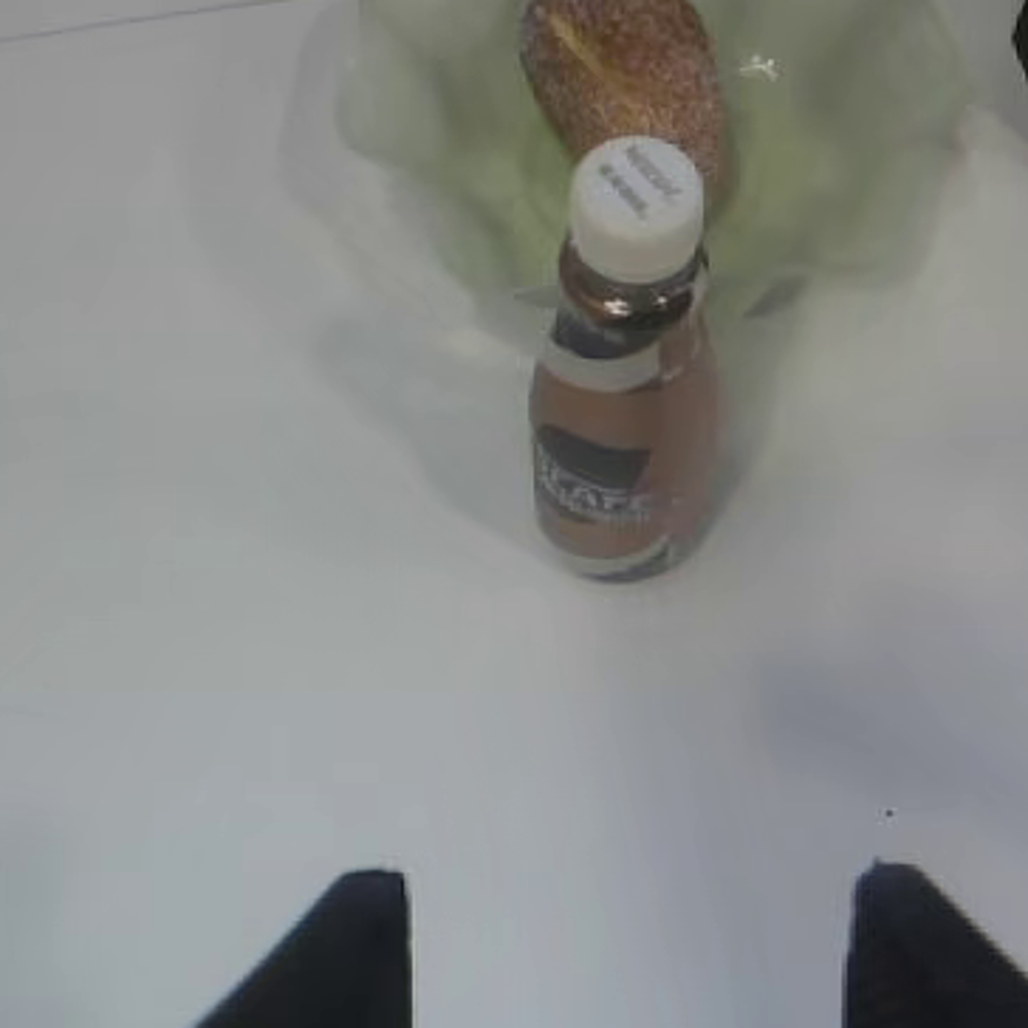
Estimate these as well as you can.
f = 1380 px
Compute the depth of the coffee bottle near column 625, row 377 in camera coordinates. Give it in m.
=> approximately 0.365 meters
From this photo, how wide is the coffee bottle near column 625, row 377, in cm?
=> approximately 4.7 centimeters
